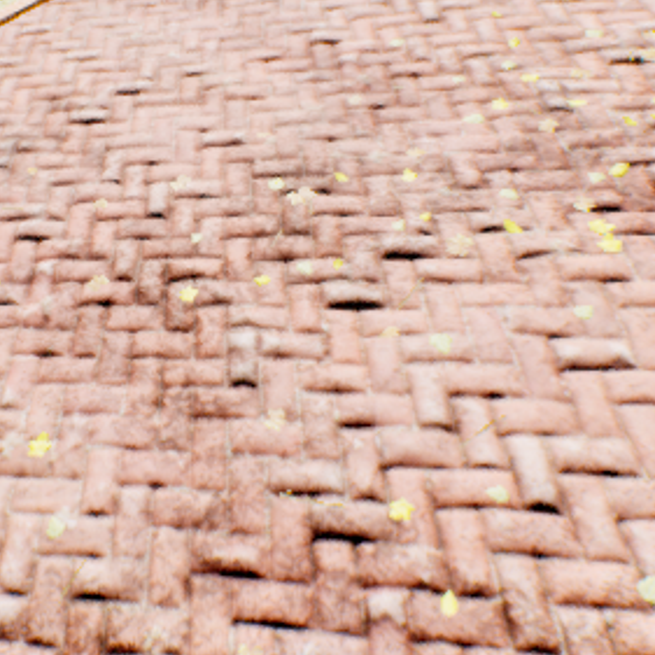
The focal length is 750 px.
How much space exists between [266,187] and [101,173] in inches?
44.4

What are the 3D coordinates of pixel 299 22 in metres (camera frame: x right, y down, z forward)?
(-0.21, -2.40, 5.62)

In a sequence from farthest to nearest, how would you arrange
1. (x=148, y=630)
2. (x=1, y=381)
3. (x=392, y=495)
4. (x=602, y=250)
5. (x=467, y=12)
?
(x=467, y=12), (x=602, y=250), (x=1, y=381), (x=392, y=495), (x=148, y=630)

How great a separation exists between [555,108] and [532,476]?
2.46 meters

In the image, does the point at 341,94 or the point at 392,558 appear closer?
the point at 392,558

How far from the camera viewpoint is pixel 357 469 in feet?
11.2

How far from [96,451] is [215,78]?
2.98 metres

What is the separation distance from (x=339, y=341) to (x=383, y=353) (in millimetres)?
215

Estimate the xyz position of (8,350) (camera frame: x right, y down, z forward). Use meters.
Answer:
(-1.71, 0.13, 3.83)

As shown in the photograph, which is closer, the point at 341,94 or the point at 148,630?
the point at 148,630

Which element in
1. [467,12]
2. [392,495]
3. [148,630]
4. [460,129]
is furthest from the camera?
[467,12]

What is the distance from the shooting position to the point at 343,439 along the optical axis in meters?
3.49

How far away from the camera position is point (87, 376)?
372 cm

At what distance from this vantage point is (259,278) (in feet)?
13.3

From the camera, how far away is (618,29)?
528 cm

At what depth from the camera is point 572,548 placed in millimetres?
3217

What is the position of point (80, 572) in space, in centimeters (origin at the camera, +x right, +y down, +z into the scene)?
(-104, 99, 317)

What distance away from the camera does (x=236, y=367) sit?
3.72 meters

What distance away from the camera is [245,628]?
10.0 feet

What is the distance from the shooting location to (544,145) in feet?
15.0

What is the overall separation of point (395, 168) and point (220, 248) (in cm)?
117

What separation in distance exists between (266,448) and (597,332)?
1.61 m

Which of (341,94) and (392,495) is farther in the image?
(341,94)
